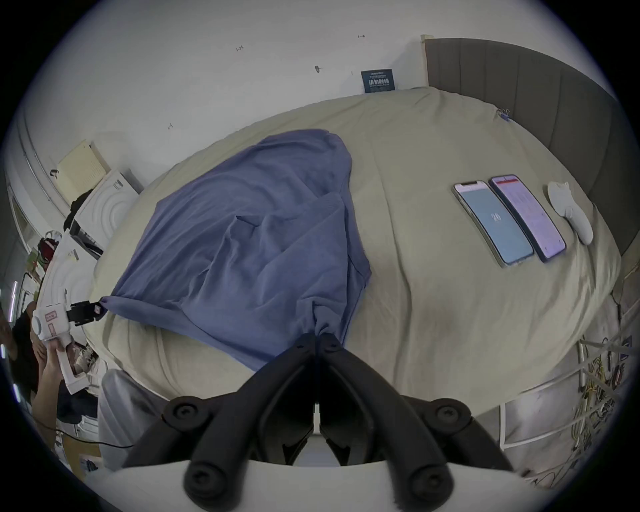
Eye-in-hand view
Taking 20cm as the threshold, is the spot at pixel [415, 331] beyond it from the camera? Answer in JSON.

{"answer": false}

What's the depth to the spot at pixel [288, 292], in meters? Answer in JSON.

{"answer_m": 0.187}

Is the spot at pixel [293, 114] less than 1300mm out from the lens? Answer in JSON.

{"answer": true}

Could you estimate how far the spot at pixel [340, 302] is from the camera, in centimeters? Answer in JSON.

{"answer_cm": 16.7}

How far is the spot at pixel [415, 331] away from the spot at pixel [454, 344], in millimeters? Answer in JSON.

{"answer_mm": 40}

